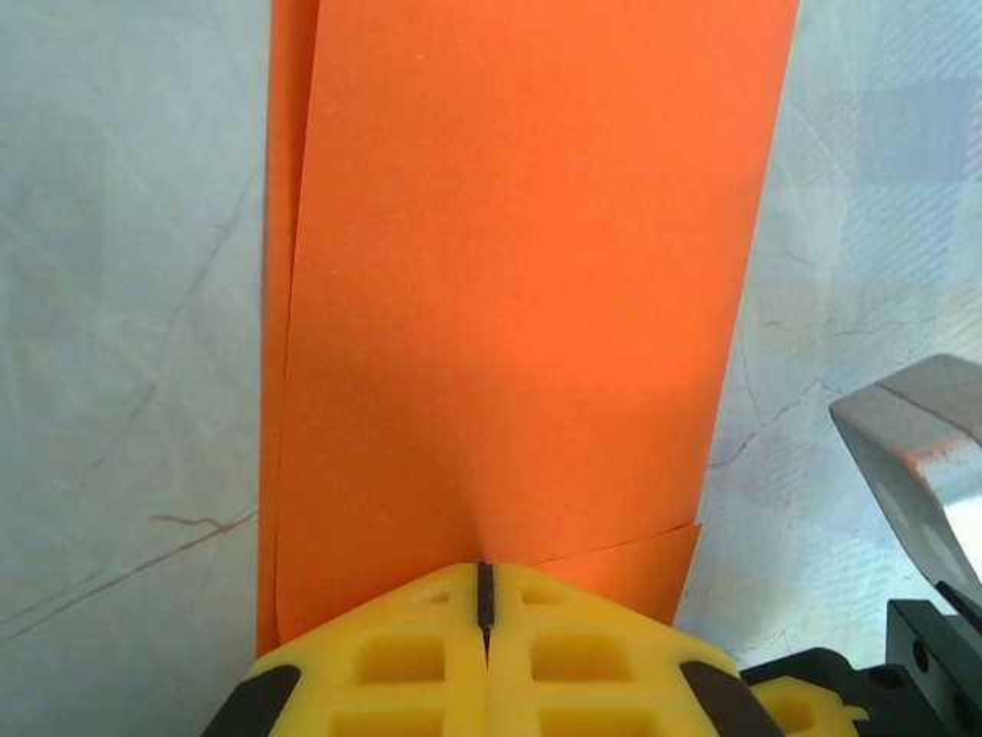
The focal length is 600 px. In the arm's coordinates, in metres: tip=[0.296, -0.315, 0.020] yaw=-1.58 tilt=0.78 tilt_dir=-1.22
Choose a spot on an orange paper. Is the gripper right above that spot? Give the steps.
Orange paper: at (502, 300)
Going straight down, the gripper lands at: (473, 590)
Offset right in the image ≈ 0.004 m
Offset up in the image ≈ 0.045 m
Image right, in the arm's axes = (cos(yaw), sin(yaw)) = (cos(-1.58), sin(-1.58)) = (-0.009, -1.000)
Image up, in the arm's axes = (-sin(yaw), cos(yaw)) = (1.000, -0.009)
Move = offset right × image right + offset up × image up = 0.004 × (-0.009, -1.000) + 0.045 × (1.000, -0.009) = (0.045, -0.004) m
New position = tip + move = (0.296, -0.315) + (0.045, -0.004) = (0.341, -0.319) m
Distance to move = √(0.045² + (-0.004)²) = 0.045 m
Lined up (within 0.02 m)? 0.045 ≥ 0.02, so no
